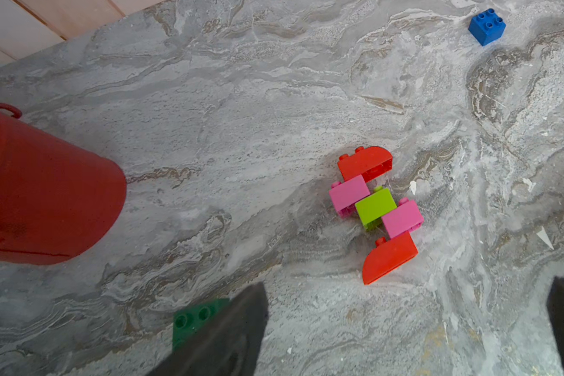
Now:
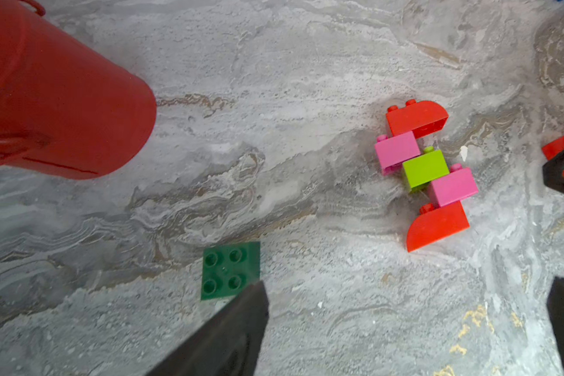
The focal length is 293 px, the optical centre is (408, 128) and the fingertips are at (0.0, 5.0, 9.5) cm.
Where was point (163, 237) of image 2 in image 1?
[134, 309]
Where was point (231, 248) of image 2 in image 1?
[200, 307]
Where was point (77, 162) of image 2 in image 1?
[49, 247]
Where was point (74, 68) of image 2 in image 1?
[48, 160]
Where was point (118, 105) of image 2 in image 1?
[88, 187]
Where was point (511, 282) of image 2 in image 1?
[465, 299]
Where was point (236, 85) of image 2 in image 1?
[202, 155]
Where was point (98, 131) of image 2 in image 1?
[70, 215]
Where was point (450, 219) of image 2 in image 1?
[400, 248]
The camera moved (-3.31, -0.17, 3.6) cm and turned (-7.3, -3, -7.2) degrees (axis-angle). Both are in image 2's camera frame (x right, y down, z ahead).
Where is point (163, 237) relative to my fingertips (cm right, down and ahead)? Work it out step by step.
Match in image 1: (134, 309)
Lens distortion: small, but non-square pixels can throw off triangulation
Estimated depth ≈ 22.4 cm
Right of the camera ≈ -18.8 cm
Down from the camera ≈ 7.9 cm
From the fingertips = (right, down, depth) − fingertips = (-18.8, 7.9, 22.4) − (0.0, 5.0, 9.5) = (-18.8, 2.9, 12.9) cm
Is that point where the fingertips would close? no
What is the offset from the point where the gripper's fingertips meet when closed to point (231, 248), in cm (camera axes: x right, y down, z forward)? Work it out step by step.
Match in image 1: (200, 307)
Lens distortion: small, but non-square pixels can throw off triangulation
Estimated depth ≈ 20.6 cm
Right of the camera ≈ -12.4 cm
Down from the camera ≈ 7.9 cm
From the fingertips = (right, down, depth) − fingertips = (-12.4, 7.9, 20.6) − (0.0, 5.0, 9.5) = (-12.4, 2.9, 11.1) cm
Is that point where the fingertips would close? no
